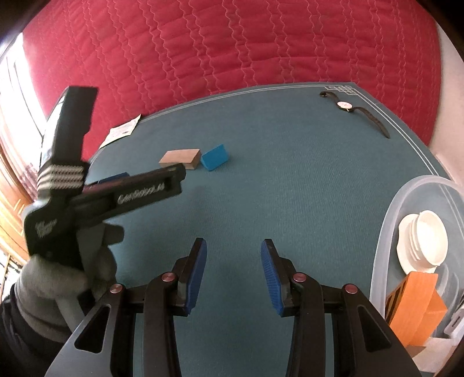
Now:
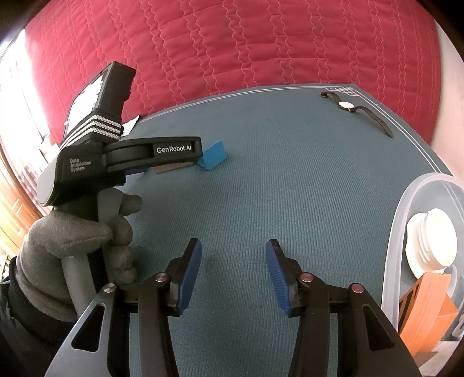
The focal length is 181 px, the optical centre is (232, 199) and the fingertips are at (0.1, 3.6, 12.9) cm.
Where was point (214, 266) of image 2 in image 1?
[217, 264]
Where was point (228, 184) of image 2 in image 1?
[230, 185]
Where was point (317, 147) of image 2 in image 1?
[316, 148]
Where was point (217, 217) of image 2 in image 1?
[219, 217]
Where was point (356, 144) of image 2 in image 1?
[353, 145]
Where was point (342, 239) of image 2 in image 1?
[336, 237]
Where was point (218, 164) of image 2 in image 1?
[220, 165]
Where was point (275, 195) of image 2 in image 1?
[275, 195]
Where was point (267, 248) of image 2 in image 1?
[262, 248]
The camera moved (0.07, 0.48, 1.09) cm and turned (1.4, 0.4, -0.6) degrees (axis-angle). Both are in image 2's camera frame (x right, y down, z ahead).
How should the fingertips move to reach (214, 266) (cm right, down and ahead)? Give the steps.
In image 1: (217, 264)
Lens distortion: small
With the camera's turn undone = (217, 264) rotated by (-1.4, -0.4, 0.6) degrees = (215, 269)
Shift in y = 269 − 266 = 3 px, too small to triangulate
Depth by eye ≈ 13.2 cm
Right of the camera ≈ -1.3 cm
Down from the camera ≈ 5.1 cm
Offset = (right, down, depth) − fingertips = (-1.3, 5.1, 13.2) − (0.1, 3.6, 12.9) = (-1.4, 1.5, 0.3) cm
Between the fingers? maybe
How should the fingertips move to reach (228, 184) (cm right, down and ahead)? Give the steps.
In image 1: (230, 185)
Lens distortion: small
With the camera's turn undone = (230, 185) rotated by (-1.4, -0.4, 0.6) degrees = (229, 189)
Shift in y = 189 − 184 = 5 px, too small to triangulate
Depth by eye ≈ 18.6 cm
Right of the camera = (x − centre x) × depth ÷ focal length = (228 − 232) × 18.6 ÷ 181 = -0.4 cm
Down from the camera = (y − centre y) × depth ÷ focal length = (184 − 199) × 18.6 ÷ 181 = -1.5 cm
Offset = (right, down, depth) − fingertips = (-0.4, -1.5, 18.6) − (0.1, 3.6, 12.9) = (-0.5, -5.1, 5.7) cm
Between the fingers? no
